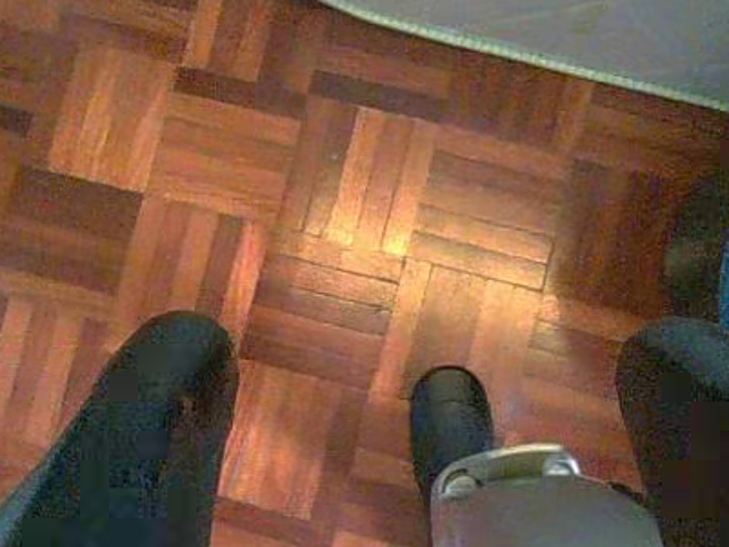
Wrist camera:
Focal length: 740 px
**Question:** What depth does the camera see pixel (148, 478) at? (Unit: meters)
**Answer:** Estimated at 0.064 meters.

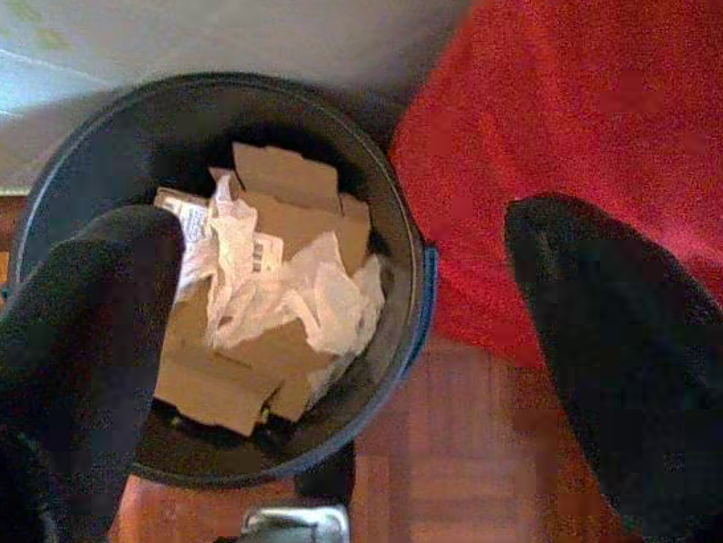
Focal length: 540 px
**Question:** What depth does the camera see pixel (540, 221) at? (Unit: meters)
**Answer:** Estimated at 0.088 meters.

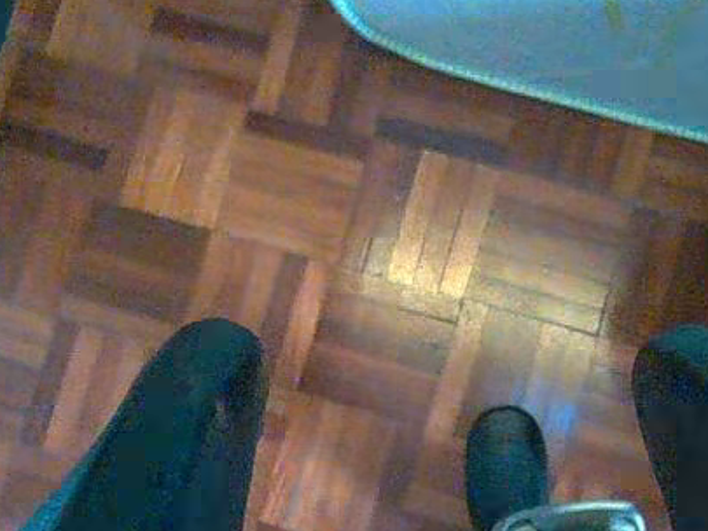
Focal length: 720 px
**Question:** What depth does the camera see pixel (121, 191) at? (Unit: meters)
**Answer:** Estimated at 0.688 meters.

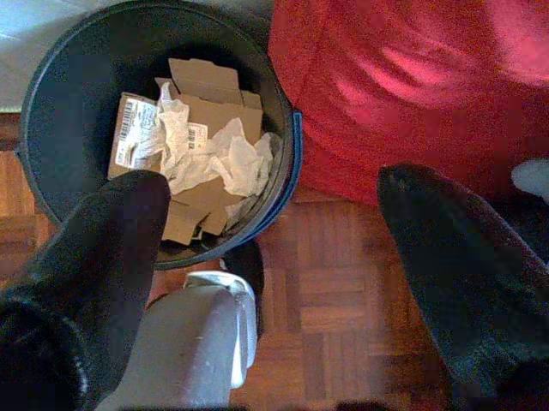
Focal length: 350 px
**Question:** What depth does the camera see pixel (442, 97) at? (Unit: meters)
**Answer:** Estimated at 0.279 meters.

